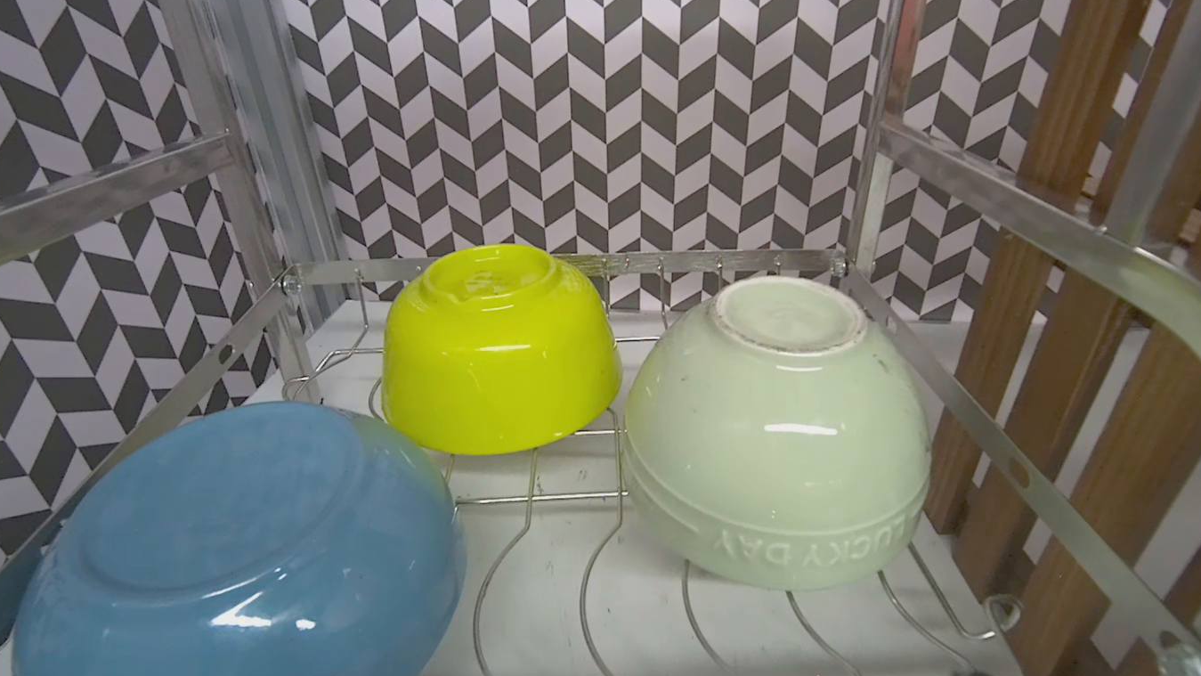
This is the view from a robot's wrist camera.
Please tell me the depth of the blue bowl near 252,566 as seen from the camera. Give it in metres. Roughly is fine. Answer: 0.16 metres.
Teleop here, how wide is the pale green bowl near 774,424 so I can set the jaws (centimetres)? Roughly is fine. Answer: Just about 10 centimetres.
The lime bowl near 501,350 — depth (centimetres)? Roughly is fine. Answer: The camera is 25 centimetres from the lime bowl near 501,350.
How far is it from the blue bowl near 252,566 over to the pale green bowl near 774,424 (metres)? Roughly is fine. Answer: My estimate is 0.16 metres.
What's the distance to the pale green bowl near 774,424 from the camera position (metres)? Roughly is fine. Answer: It's roughly 0.19 metres from the lens.
